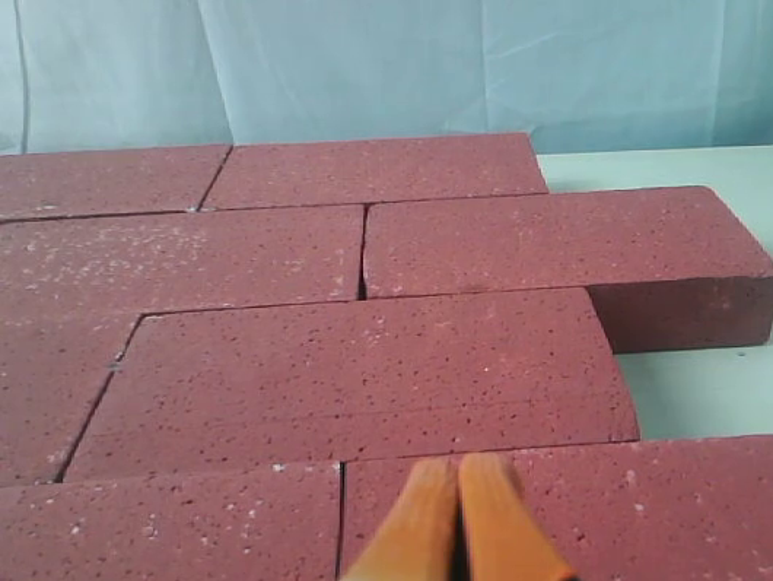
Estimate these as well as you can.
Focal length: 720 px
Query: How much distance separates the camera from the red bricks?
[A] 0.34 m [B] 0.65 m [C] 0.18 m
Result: A
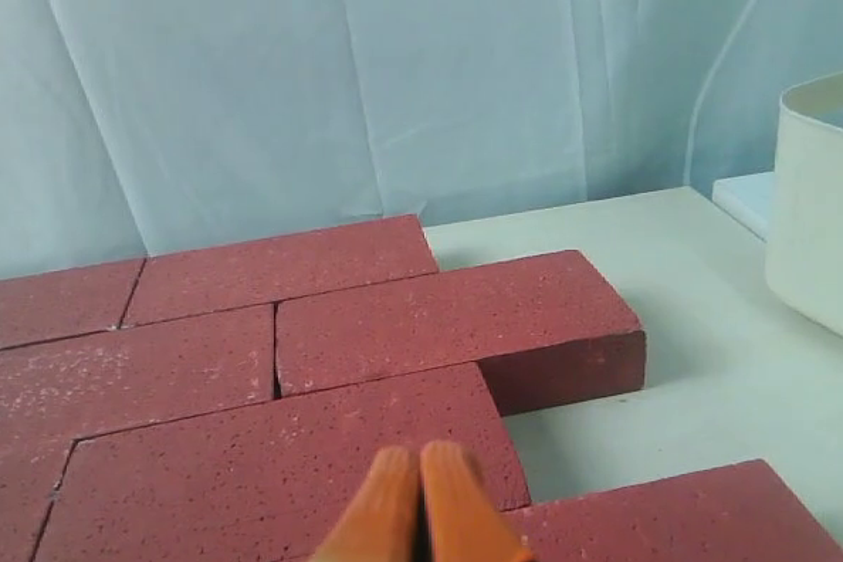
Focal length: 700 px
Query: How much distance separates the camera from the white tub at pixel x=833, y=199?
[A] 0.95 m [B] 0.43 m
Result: B
